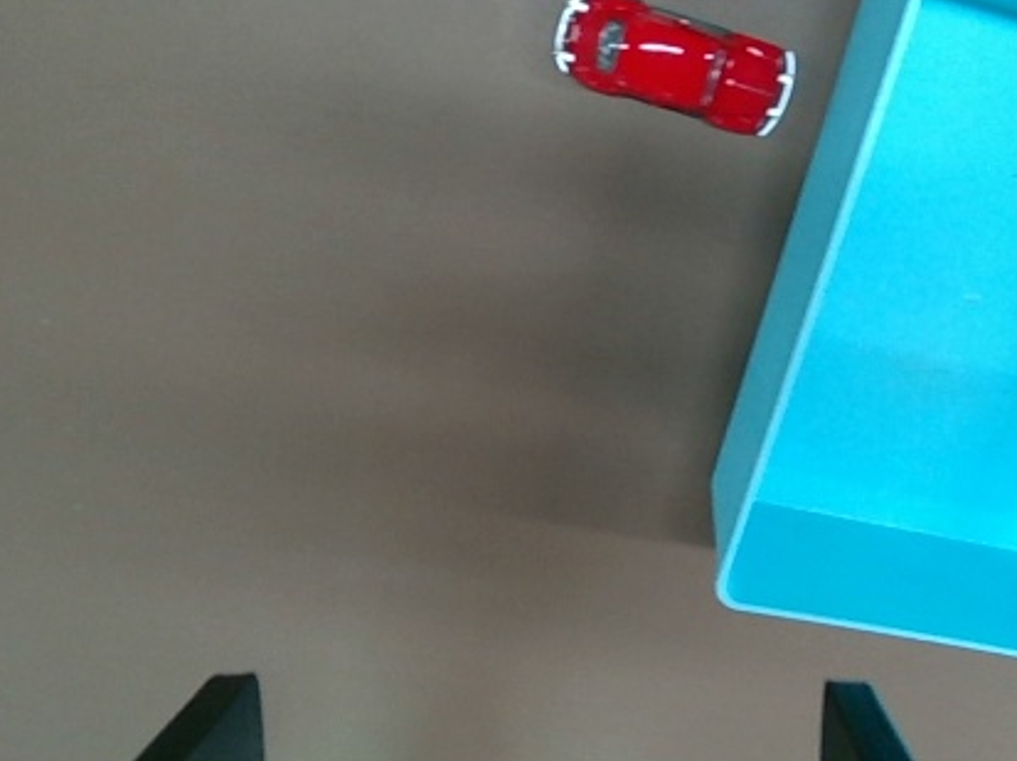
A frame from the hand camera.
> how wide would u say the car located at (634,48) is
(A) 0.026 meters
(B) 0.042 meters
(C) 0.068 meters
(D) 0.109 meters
(B)
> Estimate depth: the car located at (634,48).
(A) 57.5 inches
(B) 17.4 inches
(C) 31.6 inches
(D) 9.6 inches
(B)
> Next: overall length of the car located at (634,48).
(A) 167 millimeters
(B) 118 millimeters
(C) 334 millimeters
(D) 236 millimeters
(B)
